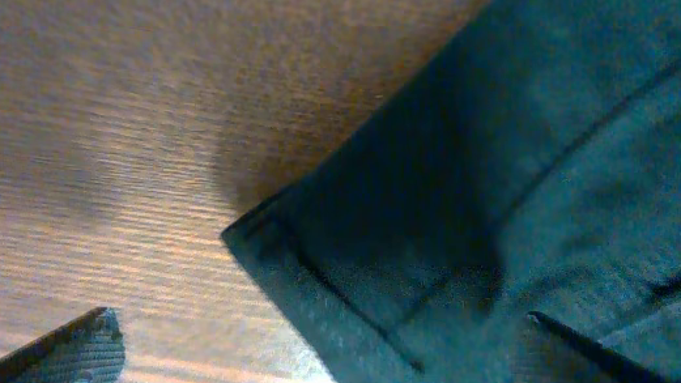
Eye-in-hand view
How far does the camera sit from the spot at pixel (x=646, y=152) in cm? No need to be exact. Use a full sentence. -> The spot at pixel (x=646, y=152) lies at roughly 12 centimetres from the camera.
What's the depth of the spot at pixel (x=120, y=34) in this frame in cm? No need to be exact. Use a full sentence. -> Looking through the camera, the spot at pixel (x=120, y=34) is about 10 centimetres away.
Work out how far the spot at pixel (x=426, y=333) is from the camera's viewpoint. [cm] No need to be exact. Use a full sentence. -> The spot at pixel (x=426, y=333) has a depth from the camera of 13 centimetres.
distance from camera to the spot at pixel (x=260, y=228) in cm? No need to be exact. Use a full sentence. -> In this image, the depth of the spot at pixel (x=260, y=228) is roughly 12 centimetres.
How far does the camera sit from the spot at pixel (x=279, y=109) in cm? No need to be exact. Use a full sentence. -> From the viewpoint of this photo, the spot at pixel (x=279, y=109) is 11 centimetres away.
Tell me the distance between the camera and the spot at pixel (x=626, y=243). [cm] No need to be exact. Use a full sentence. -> The estimated depth of the spot at pixel (x=626, y=243) from the camera is 13 centimetres.
